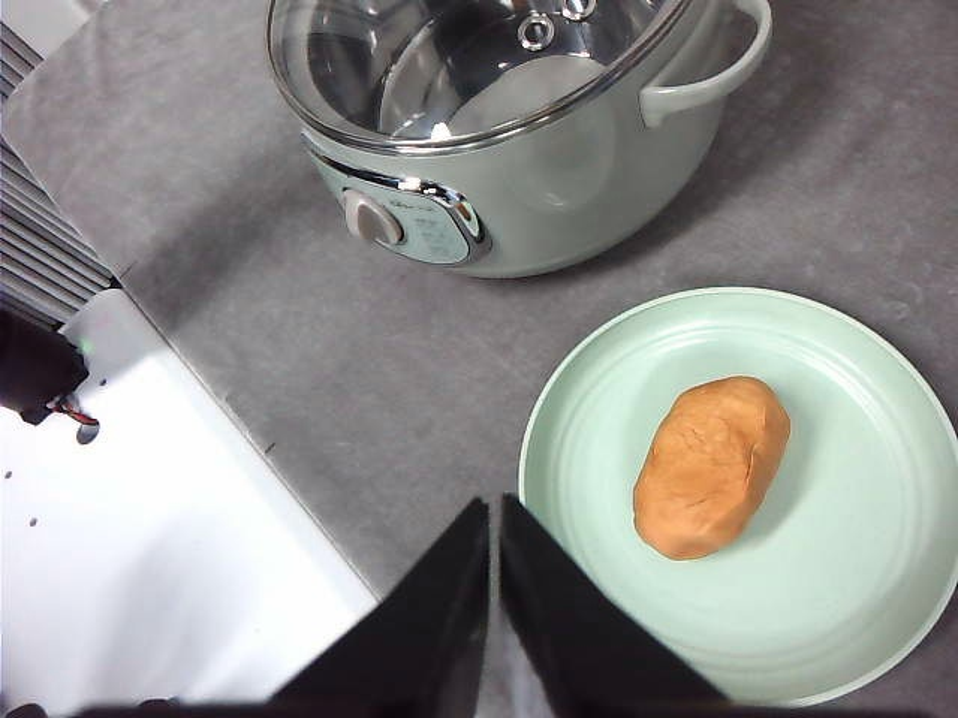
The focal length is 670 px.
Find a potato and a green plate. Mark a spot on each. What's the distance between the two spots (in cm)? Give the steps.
Potato: pixel (716, 449), depth ≈ 30.0 cm
Green plate: pixel (840, 575), depth ≈ 30.8 cm
Gap in the image plane ≈ 8.2 cm
Depth gap = 30.8 − 30.0 = 0.8 cm
Straight-line distance = √(gap in the image plane² + depth gap²) = √(8.2² + 0.8²) = 8.2 cm
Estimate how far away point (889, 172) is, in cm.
38.5
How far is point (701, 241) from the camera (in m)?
0.403
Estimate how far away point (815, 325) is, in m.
0.344
